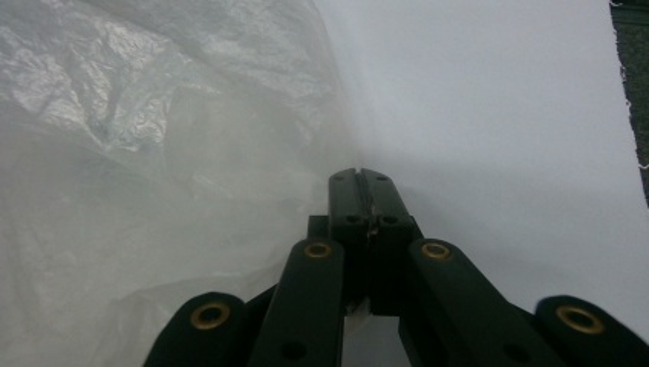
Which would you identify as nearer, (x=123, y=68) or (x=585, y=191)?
(x=585, y=191)

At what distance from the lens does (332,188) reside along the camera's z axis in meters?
0.113

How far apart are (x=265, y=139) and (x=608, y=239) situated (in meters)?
0.153

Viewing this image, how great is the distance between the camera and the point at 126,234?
0.166m

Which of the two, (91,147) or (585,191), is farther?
(91,147)

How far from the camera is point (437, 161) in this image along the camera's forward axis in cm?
14.2

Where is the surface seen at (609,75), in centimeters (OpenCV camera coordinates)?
(13.0, -4.9, 15.0)

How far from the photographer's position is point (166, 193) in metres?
0.168

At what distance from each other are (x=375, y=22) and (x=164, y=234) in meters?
0.154

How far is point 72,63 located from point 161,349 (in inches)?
7.86

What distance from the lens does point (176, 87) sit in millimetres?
180

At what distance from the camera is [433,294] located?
0.206 ft

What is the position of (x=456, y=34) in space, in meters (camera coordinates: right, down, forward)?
(0.067, -0.075, 0.166)

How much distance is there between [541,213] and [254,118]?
0.138 metres

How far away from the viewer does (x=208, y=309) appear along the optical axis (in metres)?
0.062

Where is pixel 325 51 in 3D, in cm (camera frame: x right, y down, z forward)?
(0.1, -7.1, 17.9)

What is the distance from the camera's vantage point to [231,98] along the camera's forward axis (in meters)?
0.179

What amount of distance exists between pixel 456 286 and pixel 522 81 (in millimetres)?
128

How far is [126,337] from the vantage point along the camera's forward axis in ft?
0.471

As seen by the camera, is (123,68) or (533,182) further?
(123,68)

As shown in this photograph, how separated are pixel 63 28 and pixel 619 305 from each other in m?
0.303
